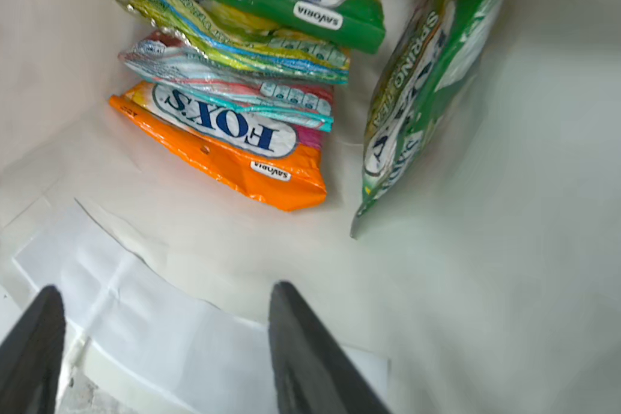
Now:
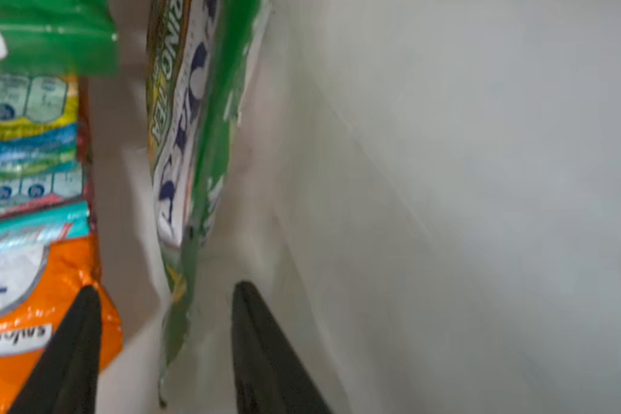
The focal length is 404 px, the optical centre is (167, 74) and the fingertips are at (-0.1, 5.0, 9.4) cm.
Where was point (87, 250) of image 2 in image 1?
[316, 154]
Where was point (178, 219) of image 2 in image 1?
[385, 154]
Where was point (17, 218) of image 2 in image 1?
[297, 113]
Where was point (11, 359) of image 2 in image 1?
[268, 179]
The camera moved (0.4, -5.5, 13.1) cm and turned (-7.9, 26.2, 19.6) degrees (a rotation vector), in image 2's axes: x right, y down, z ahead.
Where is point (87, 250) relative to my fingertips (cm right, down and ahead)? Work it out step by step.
Same point in image 1: (316, 154)
Lens distortion: small
Without the rotation = (316, 154) rotated by (7.9, -26.2, -19.6) degrees = (135, 74)
Parallax in y = 74 − 250 = -176 px
Pixels from centre = 74 − 74 = 0 px
Depth = (focal length × move down − pixels from centre × move ahead) / parallax = (404 × (-5.5) − 0 × 13.1) / (-176) = (-2222 − 0) / (-176) = -2222 / (-176) = 12.6 cm
Right of the camera ≈ -2.5 cm
Down from the camera ≈ 5.1 cm
From the fingertips = (right, down, depth) − fingertips = (-2.5, 5.1, 12.6) − (-0.1, 5.0, 9.4) = (-2.4, 0.1, 3.2) cm
If I closed now, would that point be between the fingertips? no
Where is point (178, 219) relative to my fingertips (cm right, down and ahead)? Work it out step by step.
Same point in image 1: (385, 154)
Lens distortion: small
Without the rotation = (385, 154) rotated by (7.9, -26.2, -19.6) degrees = (187, 53)
Parallax in y = 53 − 219 = -166 px
Pixels from centre = 53 − 74 = -21 px
Depth = (focal length × move down − pixels from centre × move ahead) / parallax = (404 × (-5.5) − (-21) × 13.1) / (-166) = (-2222 − (-275.1)) / (-166) = -1946.9 / (-166) = 11.7 cm
Right of the camera ≈ 0.3 cm
Down from the camera ≈ 3.9 cm
From the fingertips = (right, down, depth) − fingertips = (0.3, 3.9, 11.7) − (-0.1, 5.0, 9.4) = (0.4, -1.1, 2.3) cm
If I closed now, would that point be between the fingertips? no
